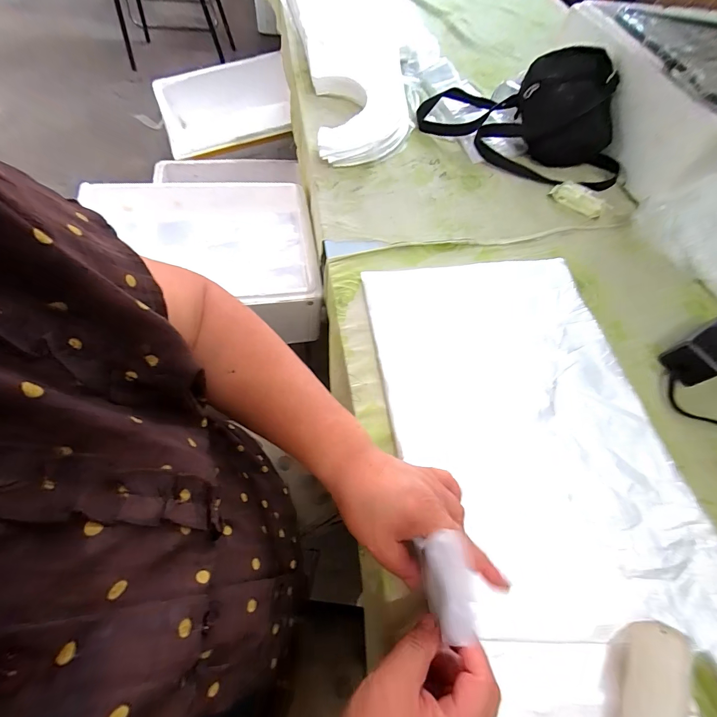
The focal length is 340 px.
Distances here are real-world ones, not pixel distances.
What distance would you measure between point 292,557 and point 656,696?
12.63 inches

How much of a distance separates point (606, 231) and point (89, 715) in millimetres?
761

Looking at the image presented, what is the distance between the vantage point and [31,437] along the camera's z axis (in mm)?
143

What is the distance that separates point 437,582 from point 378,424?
0.196 metres

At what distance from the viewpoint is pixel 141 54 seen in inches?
78.82

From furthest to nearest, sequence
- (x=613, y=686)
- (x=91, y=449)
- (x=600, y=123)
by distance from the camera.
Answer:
(x=600, y=123) → (x=613, y=686) → (x=91, y=449)

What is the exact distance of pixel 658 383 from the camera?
1.495ft

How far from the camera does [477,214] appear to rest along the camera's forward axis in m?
0.575

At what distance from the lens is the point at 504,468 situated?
1.246 ft

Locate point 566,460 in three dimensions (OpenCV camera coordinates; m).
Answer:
(0.232, 0.114, 0.385)

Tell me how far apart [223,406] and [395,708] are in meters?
0.258

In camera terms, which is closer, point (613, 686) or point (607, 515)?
point (613, 686)

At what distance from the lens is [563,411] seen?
411mm

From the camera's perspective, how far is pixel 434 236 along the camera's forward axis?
1.787 feet

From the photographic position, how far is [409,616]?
296 mm

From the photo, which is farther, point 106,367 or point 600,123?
point 600,123

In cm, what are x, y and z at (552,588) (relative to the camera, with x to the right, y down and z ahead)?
(18.4, 21.8, 32.7)

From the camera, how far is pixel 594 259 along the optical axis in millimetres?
549

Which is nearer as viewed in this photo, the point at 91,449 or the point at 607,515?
the point at 91,449

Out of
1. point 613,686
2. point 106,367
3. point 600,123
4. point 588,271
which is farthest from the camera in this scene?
point 600,123

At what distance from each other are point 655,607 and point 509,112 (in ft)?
2.613

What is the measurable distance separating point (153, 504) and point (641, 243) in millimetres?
729

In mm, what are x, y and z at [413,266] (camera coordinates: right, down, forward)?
(81, -135, 507)
